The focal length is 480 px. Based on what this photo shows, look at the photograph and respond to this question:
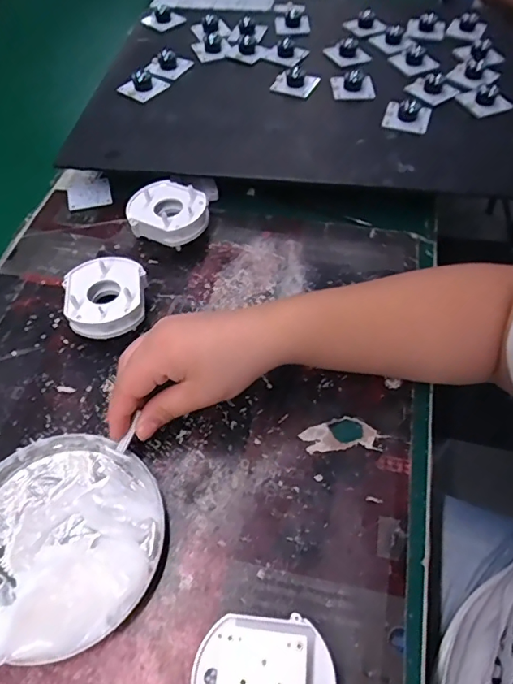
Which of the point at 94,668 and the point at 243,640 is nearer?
the point at 243,640

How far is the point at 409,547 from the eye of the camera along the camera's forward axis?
0.982ft

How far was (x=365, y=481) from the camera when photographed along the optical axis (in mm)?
323

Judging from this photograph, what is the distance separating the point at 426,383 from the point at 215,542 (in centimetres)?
18.7

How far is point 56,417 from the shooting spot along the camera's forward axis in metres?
0.351

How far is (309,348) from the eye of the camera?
313mm

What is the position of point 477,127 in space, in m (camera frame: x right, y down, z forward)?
(0.231, -0.224, 0.501)

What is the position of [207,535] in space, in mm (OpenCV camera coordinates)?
(-31, 123, 304)

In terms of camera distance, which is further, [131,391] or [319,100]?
[319,100]

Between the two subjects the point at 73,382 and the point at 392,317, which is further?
the point at 73,382

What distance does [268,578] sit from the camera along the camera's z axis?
29.1 centimetres

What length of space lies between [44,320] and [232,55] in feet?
1.306

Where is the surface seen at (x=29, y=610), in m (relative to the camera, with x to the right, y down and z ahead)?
(-0.122, 0.144, 0.259)

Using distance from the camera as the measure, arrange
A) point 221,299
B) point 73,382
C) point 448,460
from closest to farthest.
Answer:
point 73,382, point 221,299, point 448,460

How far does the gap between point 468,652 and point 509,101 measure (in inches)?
20.28

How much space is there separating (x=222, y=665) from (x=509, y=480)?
72.3 cm

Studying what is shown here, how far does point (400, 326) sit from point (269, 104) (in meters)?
0.334

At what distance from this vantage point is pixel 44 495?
1.050ft

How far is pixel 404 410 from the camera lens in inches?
13.81

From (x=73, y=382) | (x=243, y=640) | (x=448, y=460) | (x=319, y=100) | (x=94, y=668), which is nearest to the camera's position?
(x=243, y=640)

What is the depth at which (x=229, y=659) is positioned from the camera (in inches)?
9.14

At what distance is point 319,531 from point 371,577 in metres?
0.040

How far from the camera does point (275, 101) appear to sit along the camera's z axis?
1.730 feet
